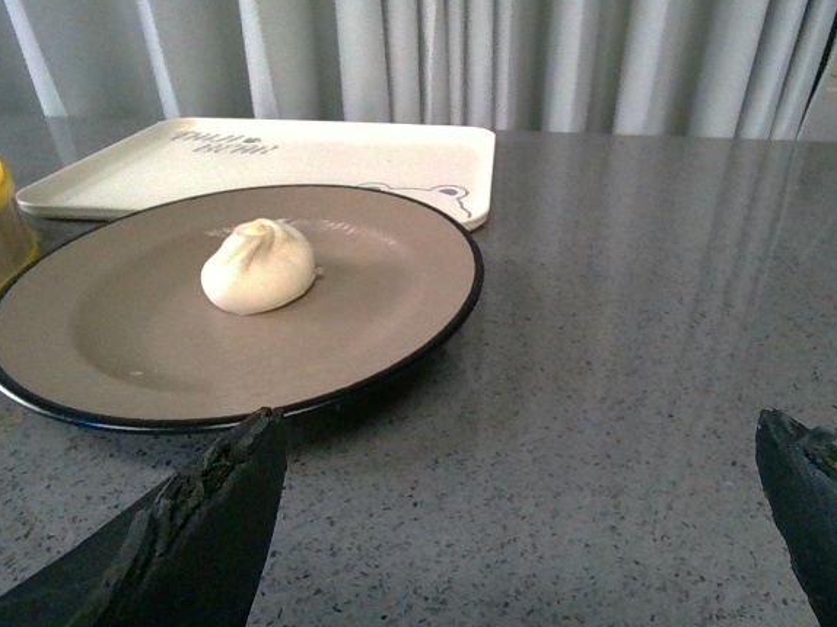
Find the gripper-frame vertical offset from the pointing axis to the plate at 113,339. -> Down 85 millimetres
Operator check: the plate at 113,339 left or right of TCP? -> Left
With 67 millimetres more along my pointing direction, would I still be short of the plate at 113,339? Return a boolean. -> True
